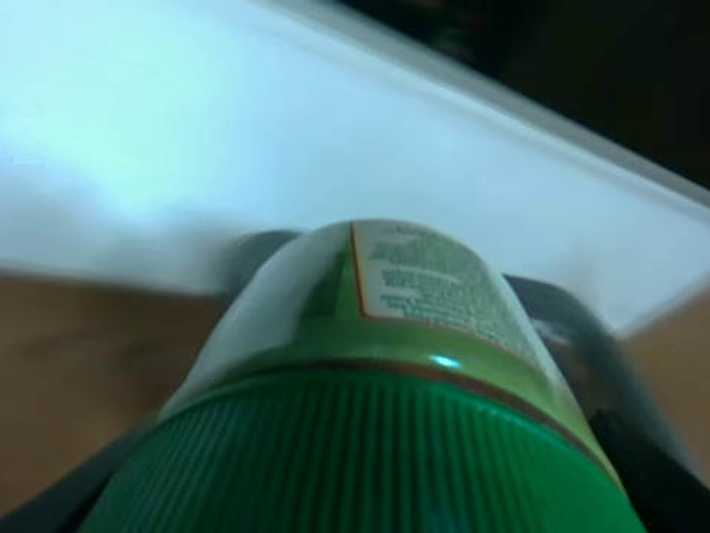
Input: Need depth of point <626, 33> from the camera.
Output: 621 mm or so.
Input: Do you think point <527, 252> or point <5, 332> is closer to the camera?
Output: point <5, 332>
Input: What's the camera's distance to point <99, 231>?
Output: That's 514 mm.
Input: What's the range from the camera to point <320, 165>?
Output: 523 mm, roughly.
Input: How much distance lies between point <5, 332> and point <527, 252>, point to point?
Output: My estimate is 703 mm.
